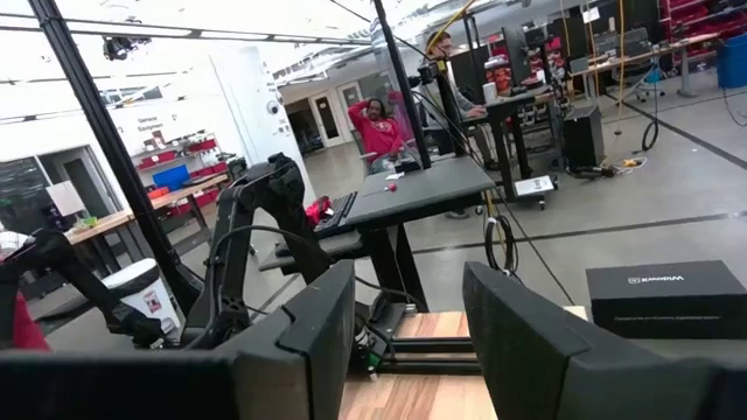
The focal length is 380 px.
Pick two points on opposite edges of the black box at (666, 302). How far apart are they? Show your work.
Physical size ~ 32.6 cm
Opposite edges: (666, 264), (666, 337)
Size in the image = 337 - 264 = 73 px
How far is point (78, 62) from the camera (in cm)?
67.9
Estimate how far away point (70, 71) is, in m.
0.673
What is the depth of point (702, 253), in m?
2.035
